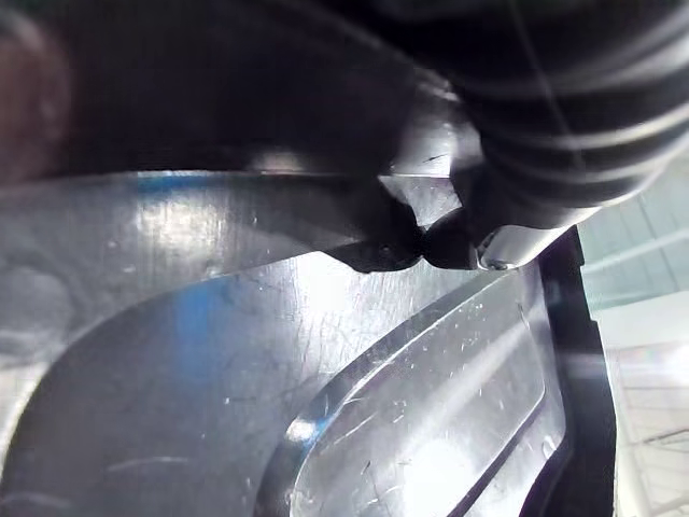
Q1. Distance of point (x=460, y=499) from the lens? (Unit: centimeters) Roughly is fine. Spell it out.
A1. fourteen centimetres

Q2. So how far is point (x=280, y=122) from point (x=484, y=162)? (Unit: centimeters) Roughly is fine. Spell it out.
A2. five centimetres

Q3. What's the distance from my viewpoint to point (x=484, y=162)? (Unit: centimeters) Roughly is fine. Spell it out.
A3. seven centimetres

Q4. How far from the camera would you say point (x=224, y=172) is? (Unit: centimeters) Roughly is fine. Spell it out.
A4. eight centimetres

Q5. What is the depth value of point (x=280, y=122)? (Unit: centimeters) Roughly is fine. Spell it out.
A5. seven centimetres

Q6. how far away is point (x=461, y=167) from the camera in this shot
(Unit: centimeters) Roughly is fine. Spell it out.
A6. ten centimetres

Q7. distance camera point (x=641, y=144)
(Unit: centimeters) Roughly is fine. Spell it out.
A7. five centimetres

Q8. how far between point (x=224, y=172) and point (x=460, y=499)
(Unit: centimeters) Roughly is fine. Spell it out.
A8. sixteen centimetres

